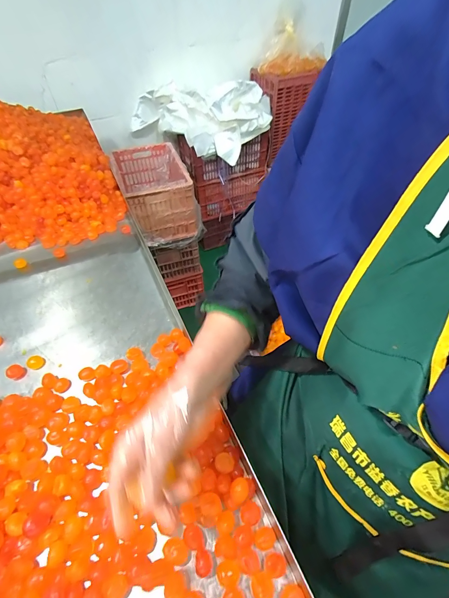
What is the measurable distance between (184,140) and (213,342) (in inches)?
61.25

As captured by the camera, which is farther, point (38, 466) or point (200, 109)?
point (200, 109)

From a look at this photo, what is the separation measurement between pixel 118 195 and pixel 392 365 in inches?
33.41

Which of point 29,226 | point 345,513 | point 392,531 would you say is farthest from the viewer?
point 29,226

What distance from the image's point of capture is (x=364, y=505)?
0.359 m

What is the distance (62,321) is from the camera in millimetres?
578

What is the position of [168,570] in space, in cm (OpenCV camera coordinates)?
(-6.4, 30.8, 33.0)

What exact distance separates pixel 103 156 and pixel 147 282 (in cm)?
54.3

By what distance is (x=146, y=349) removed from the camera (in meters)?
0.534

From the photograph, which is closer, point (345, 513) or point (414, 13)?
point (414, 13)

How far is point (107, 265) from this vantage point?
675mm

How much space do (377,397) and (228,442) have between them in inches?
9.44

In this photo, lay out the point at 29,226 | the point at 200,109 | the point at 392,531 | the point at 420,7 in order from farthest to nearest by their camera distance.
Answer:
the point at 200,109
the point at 29,226
the point at 392,531
the point at 420,7

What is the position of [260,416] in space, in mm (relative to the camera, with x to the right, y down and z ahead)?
(55, 180, 448)

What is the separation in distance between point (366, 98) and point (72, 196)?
2.604 feet

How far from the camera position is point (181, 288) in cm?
158.0

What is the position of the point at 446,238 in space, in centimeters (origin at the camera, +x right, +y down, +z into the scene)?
(12.7, -3.5, 16.8)

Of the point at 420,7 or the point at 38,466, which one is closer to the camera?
the point at 420,7

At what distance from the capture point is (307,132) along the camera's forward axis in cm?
25.7

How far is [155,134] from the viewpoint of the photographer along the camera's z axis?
63.19 inches

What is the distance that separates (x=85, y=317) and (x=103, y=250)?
207 mm

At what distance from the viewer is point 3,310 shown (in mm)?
599

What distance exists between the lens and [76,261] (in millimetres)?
689
